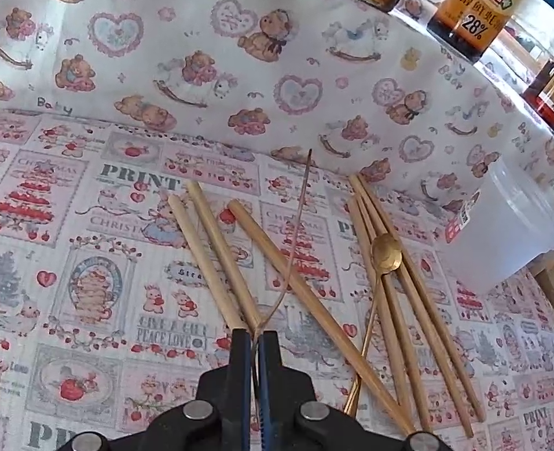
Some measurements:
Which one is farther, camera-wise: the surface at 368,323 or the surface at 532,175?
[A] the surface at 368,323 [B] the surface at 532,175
[B]
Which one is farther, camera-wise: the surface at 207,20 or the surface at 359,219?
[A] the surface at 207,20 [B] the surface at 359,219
[B]
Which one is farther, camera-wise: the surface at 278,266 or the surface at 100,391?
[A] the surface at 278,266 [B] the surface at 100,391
[A]
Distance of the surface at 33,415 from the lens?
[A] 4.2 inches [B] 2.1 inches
[A]
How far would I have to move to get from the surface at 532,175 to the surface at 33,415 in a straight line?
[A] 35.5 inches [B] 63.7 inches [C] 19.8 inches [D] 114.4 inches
[C]
